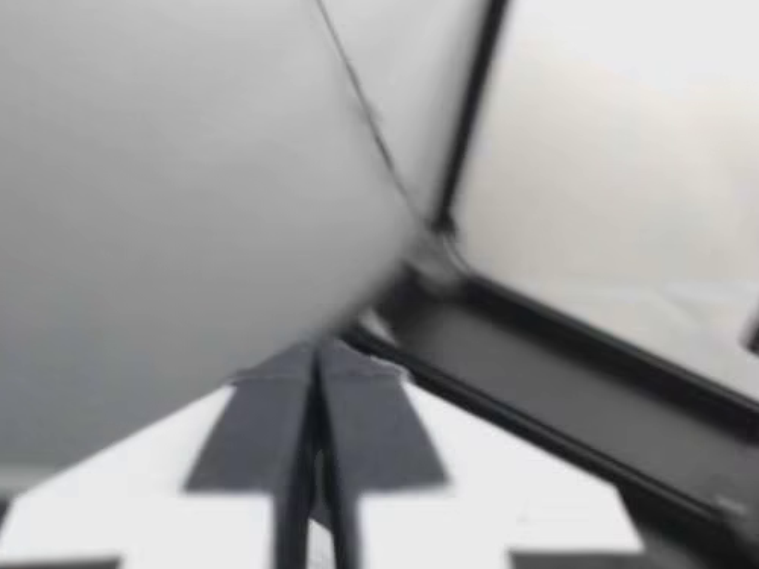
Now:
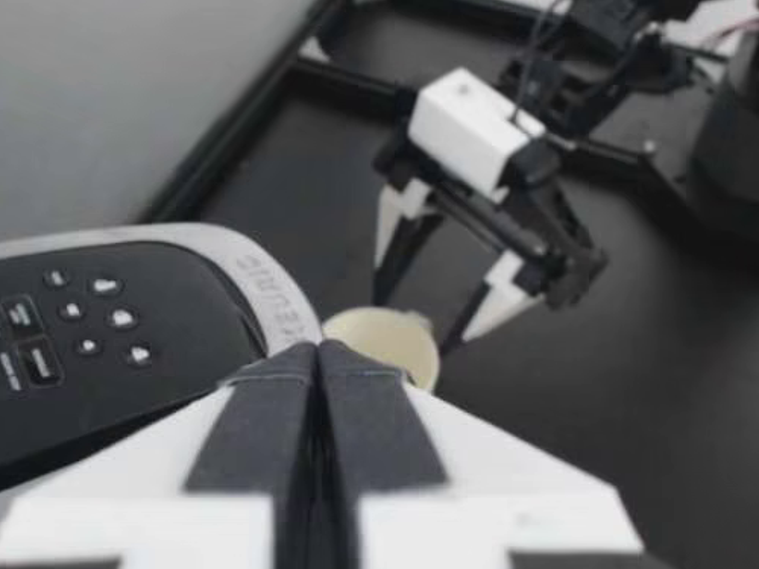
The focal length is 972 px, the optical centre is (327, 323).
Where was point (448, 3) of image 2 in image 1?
[519, 310]
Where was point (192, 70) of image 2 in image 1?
[251, 319]
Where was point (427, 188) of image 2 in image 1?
hidden
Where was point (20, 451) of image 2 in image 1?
out of view
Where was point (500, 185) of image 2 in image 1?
hidden
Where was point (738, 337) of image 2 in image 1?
out of view
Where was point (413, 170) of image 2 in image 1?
hidden
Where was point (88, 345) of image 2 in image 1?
out of view
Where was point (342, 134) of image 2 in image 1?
hidden
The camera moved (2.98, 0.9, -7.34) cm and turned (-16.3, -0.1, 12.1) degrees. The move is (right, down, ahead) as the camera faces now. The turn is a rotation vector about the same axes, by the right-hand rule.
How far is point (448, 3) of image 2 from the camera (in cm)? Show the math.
In image 1: (519, 310)
Lens distortion: small
Without the rotation = (519, 310) rotated by (16.3, 0.1, -12.1) degrees = (493, -17)
Shift in x = 493 - 448 = 45 px
Pixels from centre = 493 - 327 = 166 px
Depth = (focal length * move right - pixels from centre * move ahead) / shift = (972 * 2.98 - 166 * (-7.34)) / 45 = (2896.56 - (-1218.44)) / 45 = 4115 / 45 = 91.4 cm
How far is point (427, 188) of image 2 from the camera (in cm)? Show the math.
In image 1: hidden, so can't triangulate
Estimated depth ~ 54.1 cm
